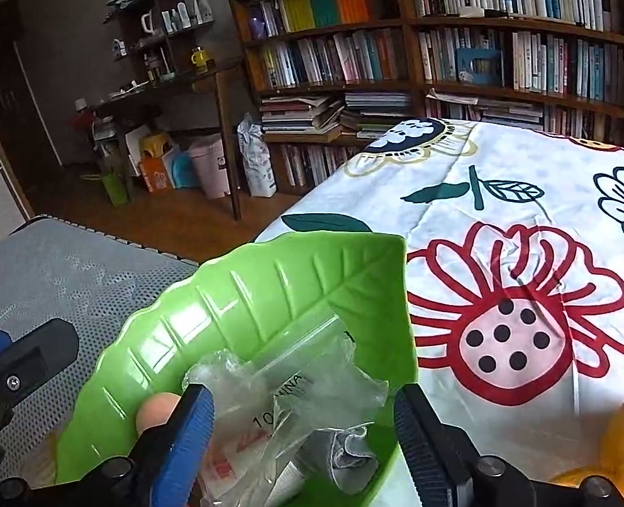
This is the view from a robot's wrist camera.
| the green leaf-shaped bowl at 267,288 z distance from camera (m) | 0.25 |
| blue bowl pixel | Blue bowl not found |
